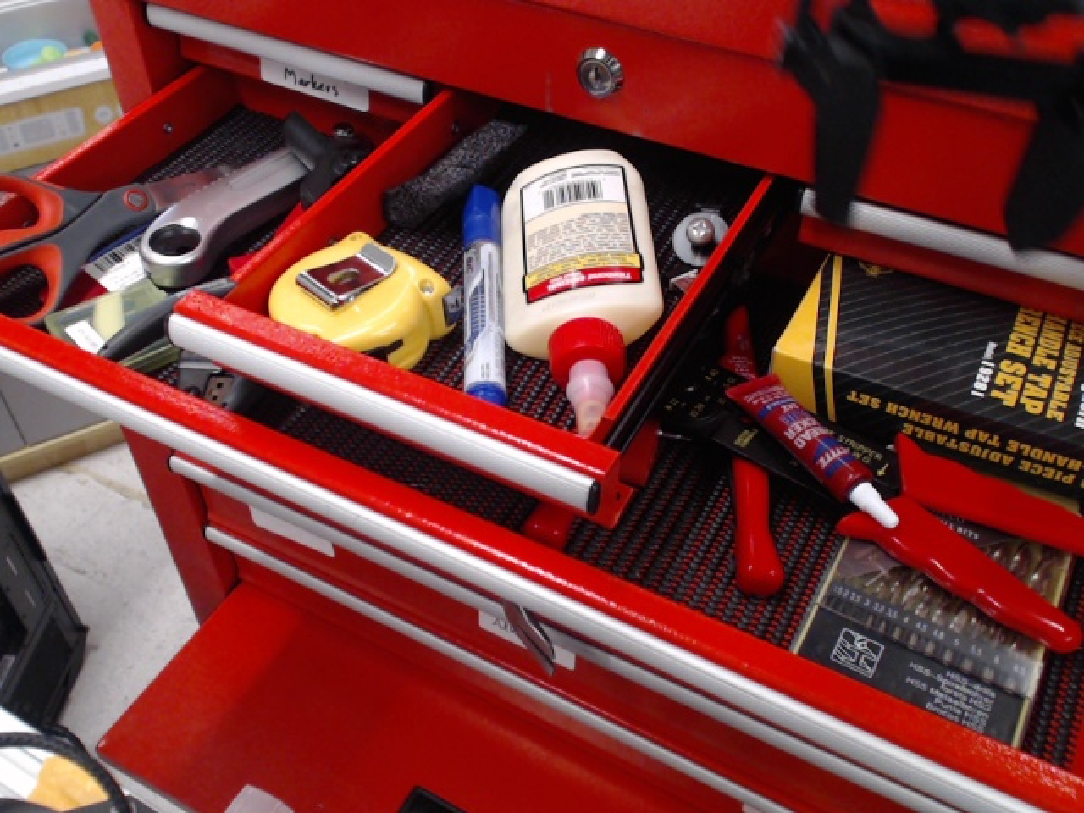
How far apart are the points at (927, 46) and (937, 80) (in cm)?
1.0
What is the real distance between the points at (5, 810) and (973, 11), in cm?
30.0
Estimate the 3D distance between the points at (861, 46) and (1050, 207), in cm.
6.6
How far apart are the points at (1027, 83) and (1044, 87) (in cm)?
0.4
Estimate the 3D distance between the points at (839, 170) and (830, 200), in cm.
1.0
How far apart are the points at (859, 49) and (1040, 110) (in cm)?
4.9
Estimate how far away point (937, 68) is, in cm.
25.3
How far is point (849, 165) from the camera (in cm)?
26.7
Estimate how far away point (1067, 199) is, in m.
0.260
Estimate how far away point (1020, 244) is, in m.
0.276
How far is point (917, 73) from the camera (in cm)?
25.6
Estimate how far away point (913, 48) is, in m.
0.257
